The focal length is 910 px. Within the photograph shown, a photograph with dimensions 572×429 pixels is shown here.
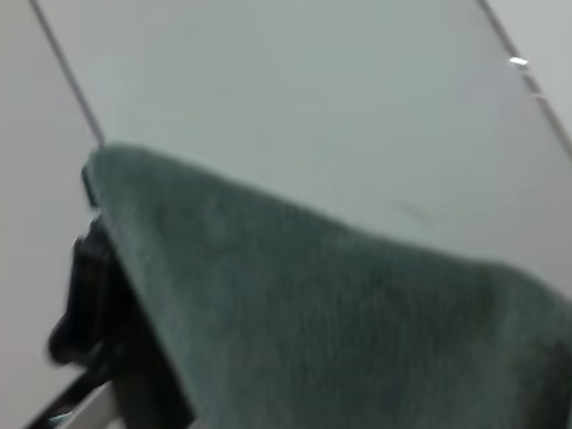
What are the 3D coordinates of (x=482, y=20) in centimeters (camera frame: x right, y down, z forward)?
(19.5, -19.3, 89.5)

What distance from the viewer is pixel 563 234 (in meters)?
0.843

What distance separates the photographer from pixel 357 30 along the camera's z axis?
2.897 feet

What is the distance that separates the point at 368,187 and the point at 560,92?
204mm

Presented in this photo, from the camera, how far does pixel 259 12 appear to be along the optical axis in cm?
88.2

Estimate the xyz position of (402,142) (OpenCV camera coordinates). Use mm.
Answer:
(110, -68, 855)

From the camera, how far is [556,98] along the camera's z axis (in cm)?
86.1

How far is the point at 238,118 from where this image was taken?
85.1 centimetres

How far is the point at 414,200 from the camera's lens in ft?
2.758

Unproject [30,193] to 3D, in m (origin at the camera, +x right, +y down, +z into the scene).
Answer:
(-0.227, -0.019, 0.820)

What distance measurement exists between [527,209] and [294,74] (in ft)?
0.834

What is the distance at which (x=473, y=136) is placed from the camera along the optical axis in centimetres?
86.1

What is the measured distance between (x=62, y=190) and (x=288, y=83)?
231mm

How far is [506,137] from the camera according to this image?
0.863 meters

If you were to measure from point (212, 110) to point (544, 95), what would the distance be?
31.9 centimetres

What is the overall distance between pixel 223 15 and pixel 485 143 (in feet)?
0.921

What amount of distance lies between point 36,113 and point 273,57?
0.225 metres

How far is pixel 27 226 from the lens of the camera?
0.812 metres
